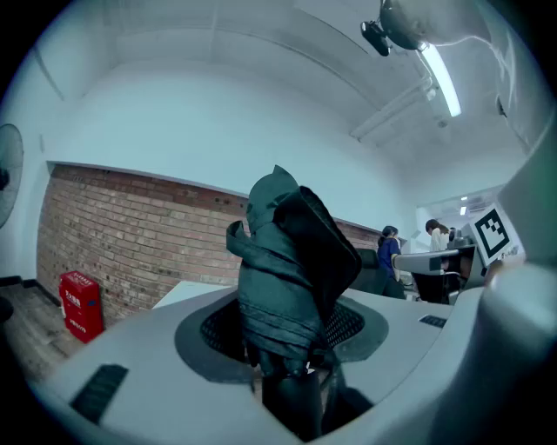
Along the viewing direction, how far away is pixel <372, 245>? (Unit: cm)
159 centimeters
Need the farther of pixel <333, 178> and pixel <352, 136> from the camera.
pixel <352, 136>
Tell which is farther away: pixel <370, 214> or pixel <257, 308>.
pixel <370, 214>
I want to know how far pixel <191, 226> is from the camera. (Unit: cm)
82 centimeters
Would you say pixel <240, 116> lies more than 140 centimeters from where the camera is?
no
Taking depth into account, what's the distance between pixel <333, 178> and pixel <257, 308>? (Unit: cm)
138 centimeters
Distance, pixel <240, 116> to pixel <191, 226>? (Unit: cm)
99 centimeters
